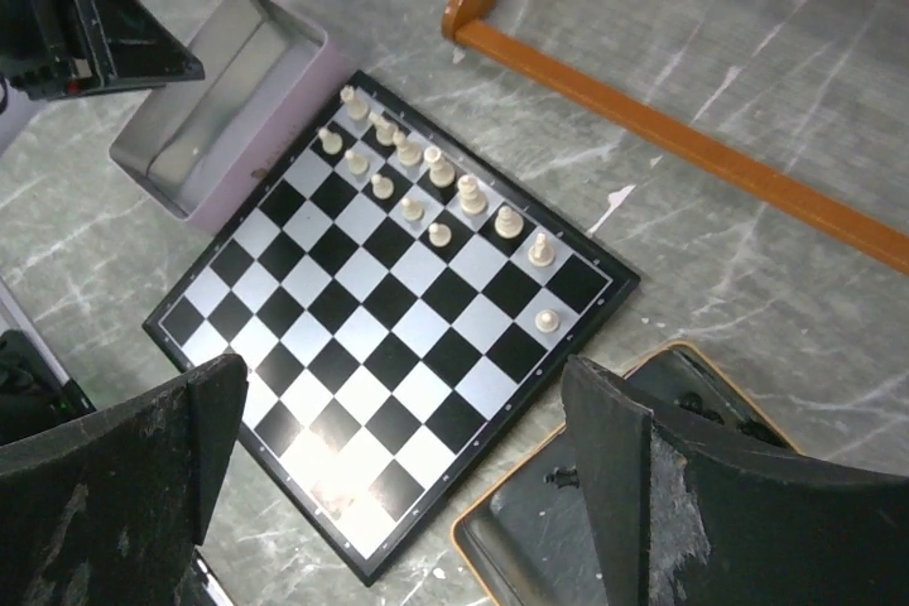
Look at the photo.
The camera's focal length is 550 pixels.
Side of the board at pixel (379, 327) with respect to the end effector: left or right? left
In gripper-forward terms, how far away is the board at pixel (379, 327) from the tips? approx. 6.5 inches
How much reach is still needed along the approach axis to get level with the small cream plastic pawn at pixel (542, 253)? approx. 7.3 inches
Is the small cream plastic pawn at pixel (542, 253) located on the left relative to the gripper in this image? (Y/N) N
